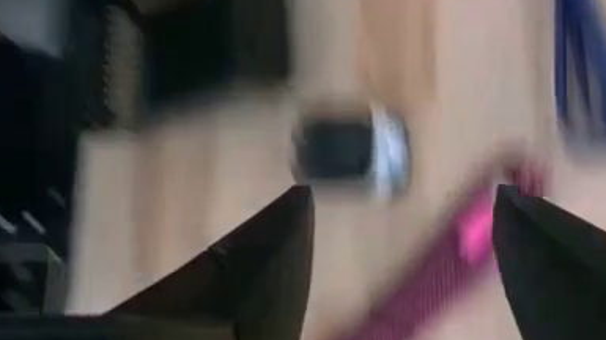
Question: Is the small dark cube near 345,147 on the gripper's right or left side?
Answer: Left, as far as I can tell.

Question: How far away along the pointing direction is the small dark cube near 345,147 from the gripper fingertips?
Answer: 7.6 centimeters ahead.

